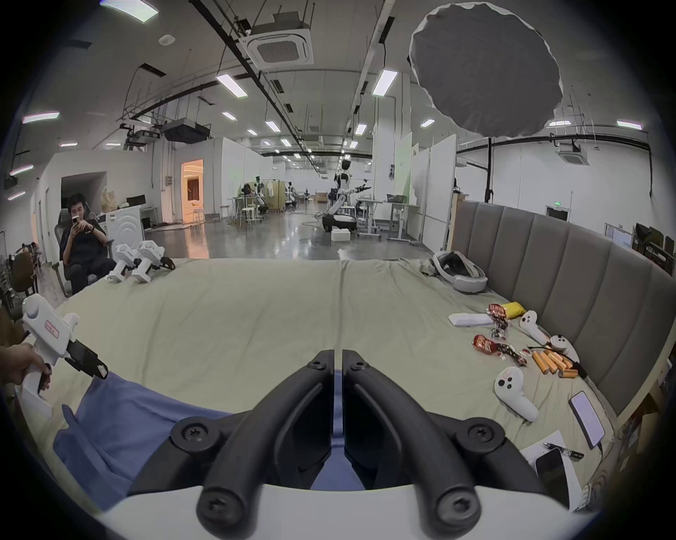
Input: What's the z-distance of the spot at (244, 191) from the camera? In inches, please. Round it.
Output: 213 in.
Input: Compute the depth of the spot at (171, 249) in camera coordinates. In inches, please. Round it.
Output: 120 in.
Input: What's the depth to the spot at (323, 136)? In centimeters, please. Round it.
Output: 644 cm.
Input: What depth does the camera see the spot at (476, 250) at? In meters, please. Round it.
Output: 0.76 m.
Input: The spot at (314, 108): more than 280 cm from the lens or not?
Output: Yes.
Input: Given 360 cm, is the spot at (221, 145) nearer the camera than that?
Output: No.
